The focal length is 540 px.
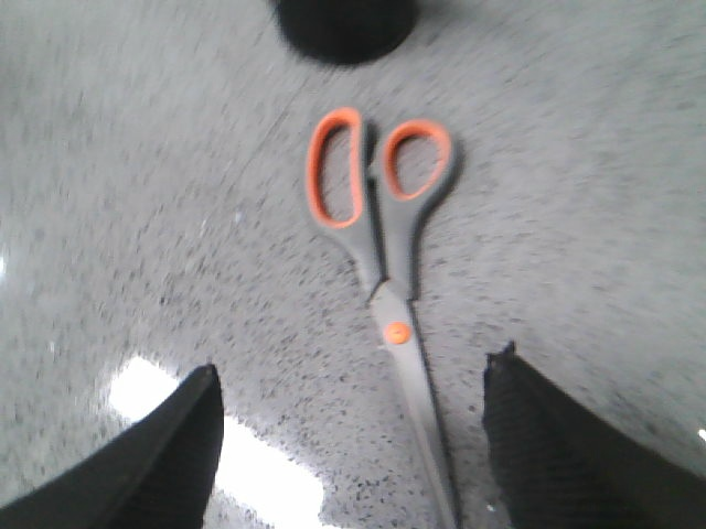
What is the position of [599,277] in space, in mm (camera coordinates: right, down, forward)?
(107, 11, 240)

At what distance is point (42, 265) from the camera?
0.282 metres

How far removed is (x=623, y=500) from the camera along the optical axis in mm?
64

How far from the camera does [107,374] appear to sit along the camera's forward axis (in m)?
0.255

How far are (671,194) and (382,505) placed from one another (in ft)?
0.616

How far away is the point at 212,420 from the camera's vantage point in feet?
0.335

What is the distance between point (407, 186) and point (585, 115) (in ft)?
0.312

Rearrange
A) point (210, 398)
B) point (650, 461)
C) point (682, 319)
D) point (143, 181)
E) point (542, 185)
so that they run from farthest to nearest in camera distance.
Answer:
point (143, 181) → point (542, 185) → point (682, 319) → point (210, 398) → point (650, 461)

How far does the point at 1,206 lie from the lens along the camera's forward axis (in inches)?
11.78

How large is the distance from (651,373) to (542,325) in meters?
0.045

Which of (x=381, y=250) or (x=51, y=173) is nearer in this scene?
(x=381, y=250)

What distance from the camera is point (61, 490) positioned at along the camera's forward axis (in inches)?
2.80

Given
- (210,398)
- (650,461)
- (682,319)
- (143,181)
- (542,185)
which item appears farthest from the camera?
(143,181)

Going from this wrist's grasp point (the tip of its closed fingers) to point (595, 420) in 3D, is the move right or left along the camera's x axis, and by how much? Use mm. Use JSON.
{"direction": "right", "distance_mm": 37}

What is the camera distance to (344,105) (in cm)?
29.3

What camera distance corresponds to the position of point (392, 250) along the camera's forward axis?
248 millimetres

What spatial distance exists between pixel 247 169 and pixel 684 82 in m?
0.224

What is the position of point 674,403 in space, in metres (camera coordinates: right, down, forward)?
(0.126, 0.060, 0.217)

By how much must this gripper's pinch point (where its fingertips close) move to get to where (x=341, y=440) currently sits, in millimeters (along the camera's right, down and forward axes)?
(-7, 48, 112)

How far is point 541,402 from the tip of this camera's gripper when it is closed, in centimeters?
4.0

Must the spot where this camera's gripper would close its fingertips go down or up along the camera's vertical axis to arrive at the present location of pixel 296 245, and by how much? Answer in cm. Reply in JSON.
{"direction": "up", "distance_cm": 3.6}

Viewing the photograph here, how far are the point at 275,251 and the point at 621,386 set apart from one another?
0.164 meters

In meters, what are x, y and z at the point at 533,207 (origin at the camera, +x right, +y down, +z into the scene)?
(0.083, -0.021, 0.256)

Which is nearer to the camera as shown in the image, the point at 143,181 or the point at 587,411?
the point at 587,411

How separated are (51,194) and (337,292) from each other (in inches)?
6.74

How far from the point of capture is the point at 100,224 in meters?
0.286
